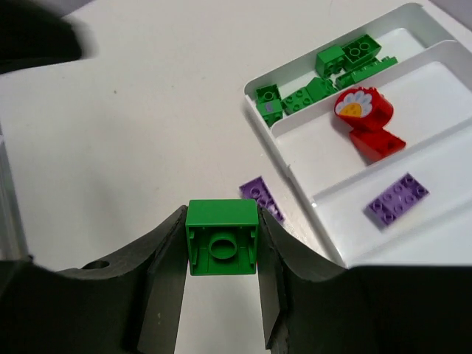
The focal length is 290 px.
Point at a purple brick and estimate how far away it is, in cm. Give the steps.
Position in the image: (405, 192)
Endpoints: (375, 218), (418, 182)
Apparent size = √((418 − 375)² + (218 − 182)²) = 56 px
True size ≈ 6.4 cm
Distance = focal length × true size / apparent size = 290 × 6.4 / 56 = 33.1 cm
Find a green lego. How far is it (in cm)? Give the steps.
Position in the image: (222, 228)
Endpoints: (222, 200), (222, 274)
Apparent size = 274 − 200 = 74 px
True size ≈ 3.6 cm
Distance = focal length × true size / apparent size = 290 × 3.6 / 74 = 14.1 cm
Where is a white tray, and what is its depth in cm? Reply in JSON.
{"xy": [428, 86], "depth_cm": 37.9}
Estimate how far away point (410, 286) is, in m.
0.03
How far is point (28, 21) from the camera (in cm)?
11.4
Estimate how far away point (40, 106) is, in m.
0.50
